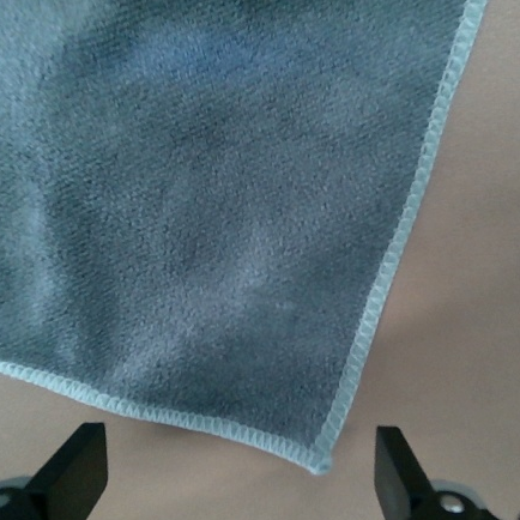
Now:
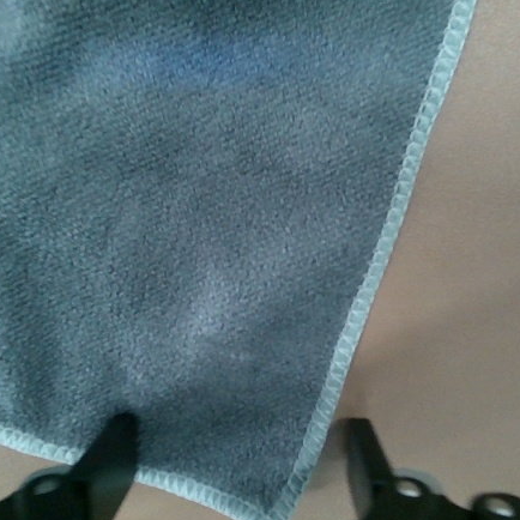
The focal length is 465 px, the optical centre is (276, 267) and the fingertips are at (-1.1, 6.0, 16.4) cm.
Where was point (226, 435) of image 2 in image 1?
[267, 380]
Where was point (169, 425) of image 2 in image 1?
[216, 372]
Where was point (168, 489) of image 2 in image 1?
[213, 432]
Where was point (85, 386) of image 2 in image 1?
[139, 339]
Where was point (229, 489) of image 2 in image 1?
[271, 429]
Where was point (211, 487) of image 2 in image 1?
[254, 428]
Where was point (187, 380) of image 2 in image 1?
[236, 329]
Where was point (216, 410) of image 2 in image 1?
[258, 356]
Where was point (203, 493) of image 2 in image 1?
[246, 433]
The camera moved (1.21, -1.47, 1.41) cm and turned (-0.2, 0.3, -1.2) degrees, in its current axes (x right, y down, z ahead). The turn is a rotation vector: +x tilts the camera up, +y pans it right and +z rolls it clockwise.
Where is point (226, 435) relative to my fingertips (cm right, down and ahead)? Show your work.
Match in image 1: (267, 380)
Lens distortion: small
Without the rotation = (267, 380) rotated by (0.2, -0.3, 1.2) degrees = (262, 378)
Shift in y = 378 - 435 = -57 px
Pixels from centre = 378 - 267 = 111 px
Depth = (focal length × move down - pixels from centre × move ahead) / shift = (465 × (-1.47) - 111 × 1.41) / (-57) = (-683.55 - 156.51) / (-57) = -840.06 / (-57) = 14.7 cm
Right of the camera = (x - centre x) × depth / focal length = (226 - 276) × 14.7 / 465 = -1.6 cm
Down from the camera = (y - centre y) × depth / focal length = (435 - 267) × 14.7 / 465 = 5.3 cm
From the fingertips = (right, down, depth) - fingertips = (-1.6, 5.3, 14.7) - (-1.1, 6.0, 16.4) = (-0.5, -0.7, -1.7) cm
Would the fingertips close on that exact spot? yes
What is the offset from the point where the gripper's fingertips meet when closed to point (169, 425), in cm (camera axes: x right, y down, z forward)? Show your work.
Match in image 1: (216, 372)
Lens distortion: small
Without the rotation = (216, 372) rotated by (0.2, -0.3, 1.2) degrees = (211, 369)
Shift in y = 369 - 425 = -56 px
Pixels from centre = 369 - 267 = 102 px
Depth = (focal length × move down - pixels from centre × move ahead) / shift = (465 × (-1.47) - 102 × 1.41) / (-56) = (-683.55 - 143.82) / (-56) = -827.37 / (-56) = 14.8 cm
Right of the camera = (x - centre x) × depth / focal length = (169 - 276) × 14.8 / 465 = -3.4 cm
Down from the camera = (y - centre y) × depth / focal length = (425 - 267) × 14.8 / 465 = 5.0 cm
From the fingertips = (right, down, depth) - fingertips = (-3.4, 5.0, 14.8) - (-1.1, 6.0, 16.4) = (-2.3, -1.0, -1.6) cm
Would the fingertips close on that exact spot? maybe
